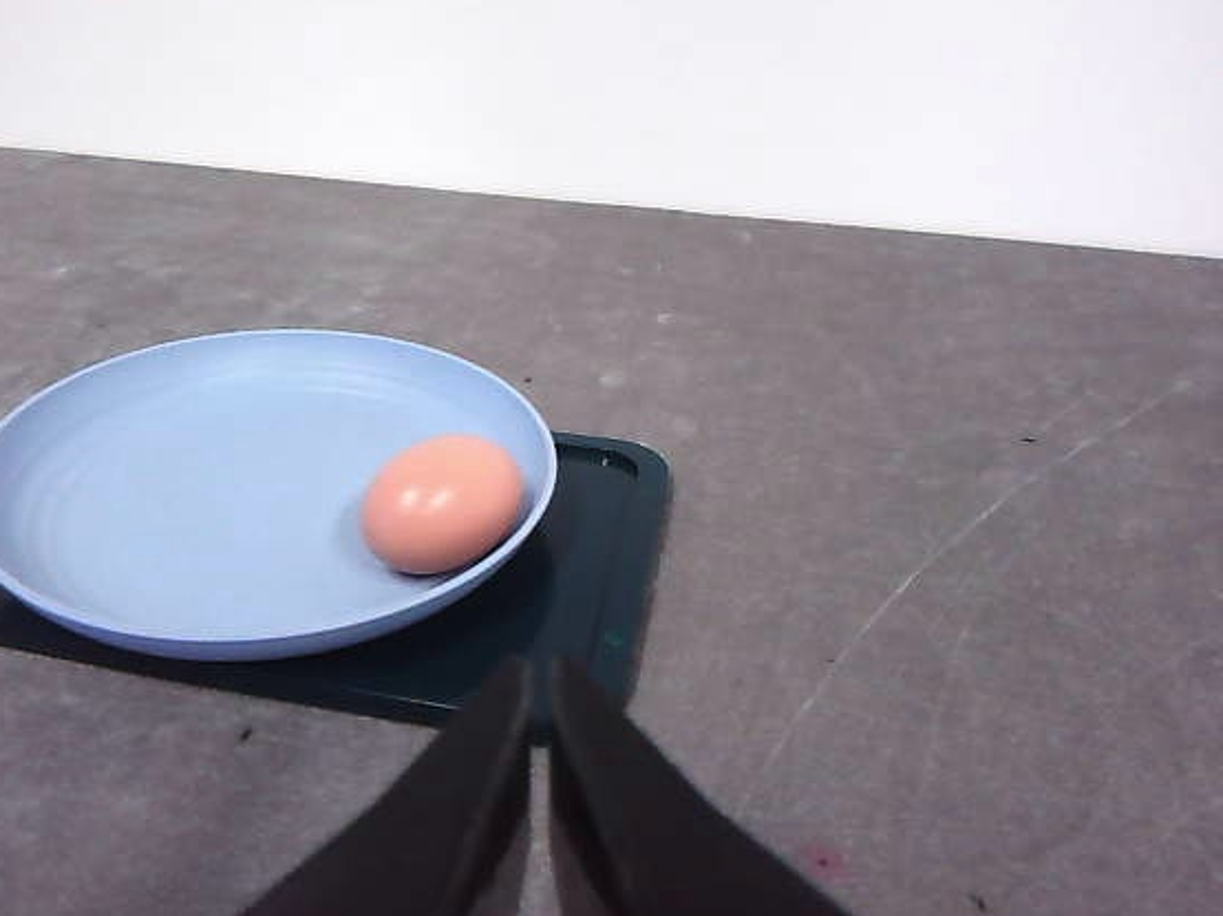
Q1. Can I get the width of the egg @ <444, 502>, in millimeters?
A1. I'd put it at 51 millimeters.

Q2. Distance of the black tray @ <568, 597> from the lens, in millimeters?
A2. Approximately 335 millimeters.

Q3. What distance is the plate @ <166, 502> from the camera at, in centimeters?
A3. 36.5 centimeters.

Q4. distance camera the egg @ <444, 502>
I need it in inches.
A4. That's 12.6 inches.

